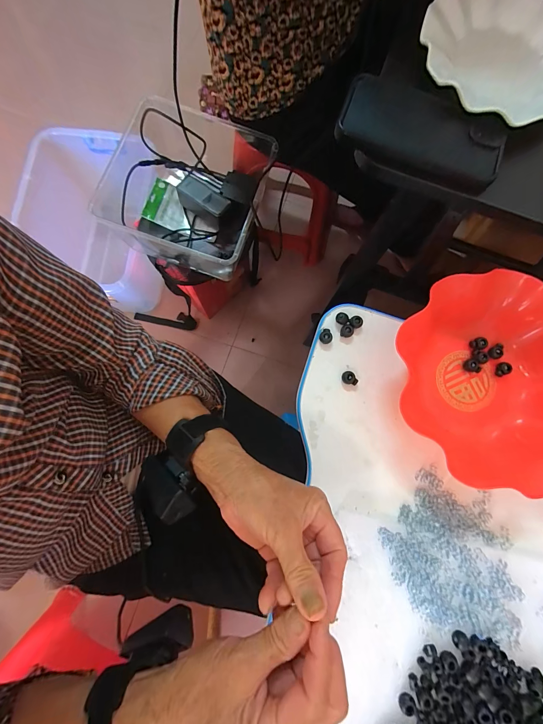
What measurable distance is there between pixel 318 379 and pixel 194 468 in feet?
0.564

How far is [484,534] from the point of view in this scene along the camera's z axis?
0.332 m

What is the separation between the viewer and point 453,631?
304 mm

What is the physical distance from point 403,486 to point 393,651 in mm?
160

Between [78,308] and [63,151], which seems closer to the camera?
[78,308]

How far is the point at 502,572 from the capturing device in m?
0.317

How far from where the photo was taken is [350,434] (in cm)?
35.2

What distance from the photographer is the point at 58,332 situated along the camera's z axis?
24.9 centimetres

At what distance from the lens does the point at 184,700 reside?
200 mm

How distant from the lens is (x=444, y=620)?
1.003 feet

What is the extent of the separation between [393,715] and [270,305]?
96.1 centimetres

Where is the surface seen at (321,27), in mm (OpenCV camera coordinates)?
(79, -530, 471)

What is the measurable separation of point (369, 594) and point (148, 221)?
80.6 centimetres

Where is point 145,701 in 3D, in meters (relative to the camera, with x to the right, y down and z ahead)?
(-0.091, 0.245, 0.215)

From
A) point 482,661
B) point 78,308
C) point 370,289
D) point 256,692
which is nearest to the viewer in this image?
point 256,692

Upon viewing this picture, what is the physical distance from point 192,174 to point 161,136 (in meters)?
0.091

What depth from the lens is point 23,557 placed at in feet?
0.929

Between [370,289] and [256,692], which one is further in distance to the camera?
[370,289]

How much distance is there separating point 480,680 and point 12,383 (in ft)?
1.609

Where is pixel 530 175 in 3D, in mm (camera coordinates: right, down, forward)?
(320, -230, 367)

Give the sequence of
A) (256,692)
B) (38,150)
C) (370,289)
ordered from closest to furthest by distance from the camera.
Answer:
(256,692) → (370,289) → (38,150)

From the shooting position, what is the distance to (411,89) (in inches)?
11.82

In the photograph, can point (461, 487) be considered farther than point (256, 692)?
Yes
